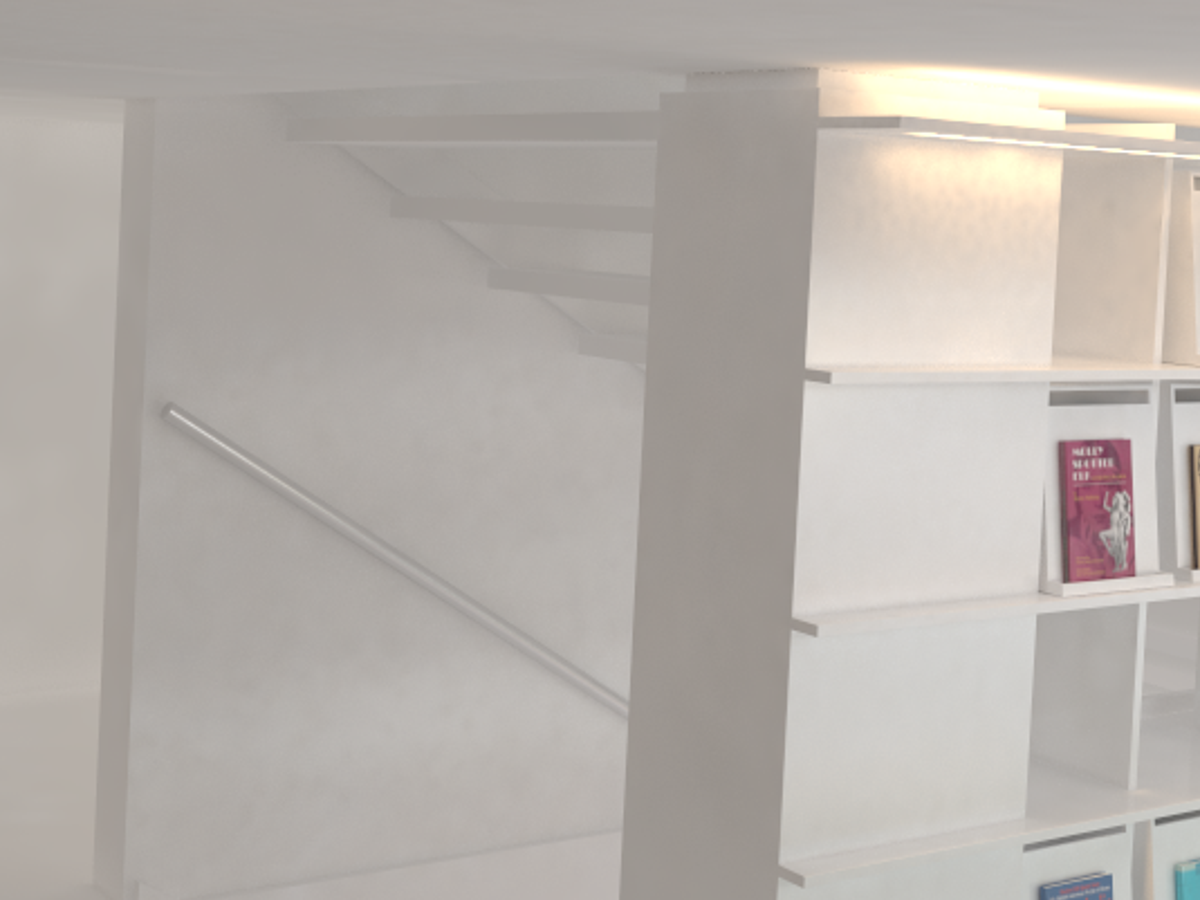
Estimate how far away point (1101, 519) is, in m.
2.913
